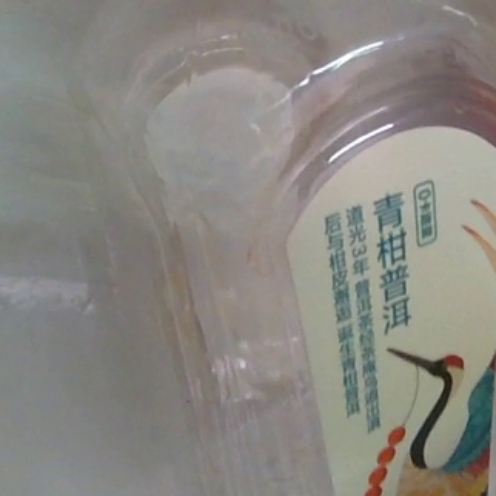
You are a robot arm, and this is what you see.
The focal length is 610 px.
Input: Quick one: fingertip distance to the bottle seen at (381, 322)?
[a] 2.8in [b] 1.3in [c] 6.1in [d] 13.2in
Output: b
